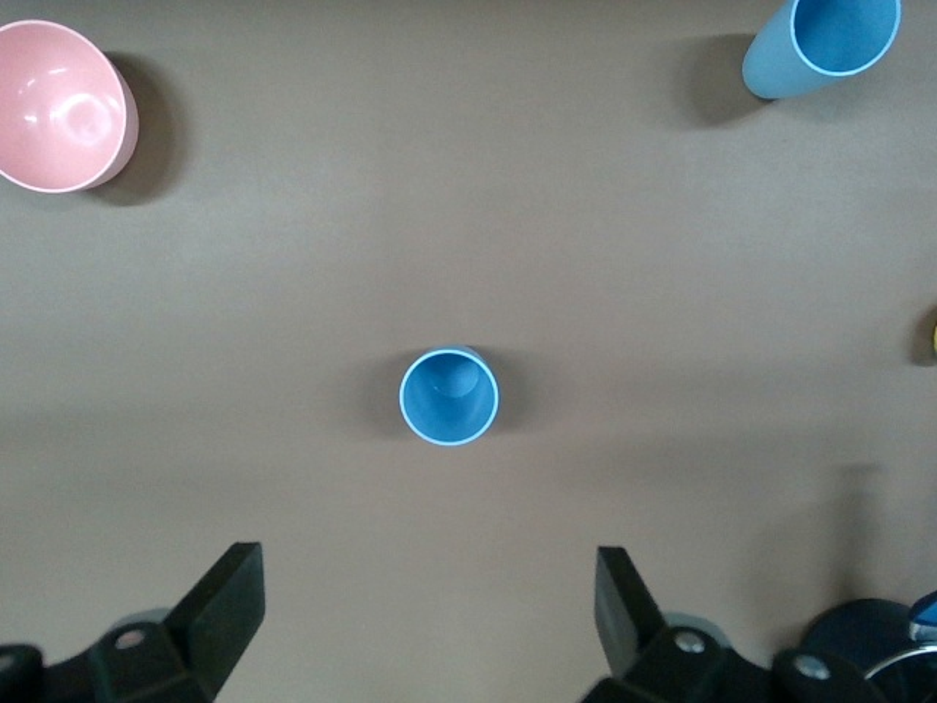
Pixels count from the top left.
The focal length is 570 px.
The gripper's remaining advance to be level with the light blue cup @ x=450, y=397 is 15.3in.
